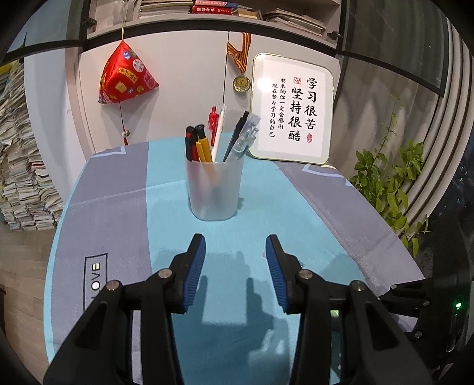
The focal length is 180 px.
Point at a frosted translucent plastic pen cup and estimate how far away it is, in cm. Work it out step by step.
Location: (213, 183)
Endpoints: (187, 190), (239, 188)
Apparent size = √((239 − 187)² + (190 − 188)²) = 52 px
Real size ≈ 6.3 cm
Depth = focal length × real size ÷ apparent size = 180 × 6.3 ÷ 52 = 21.8 cm
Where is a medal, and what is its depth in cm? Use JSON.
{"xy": [240, 83], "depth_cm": 54.9}
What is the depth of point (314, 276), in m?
0.071
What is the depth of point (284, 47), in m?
0.493
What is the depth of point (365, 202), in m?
0.305
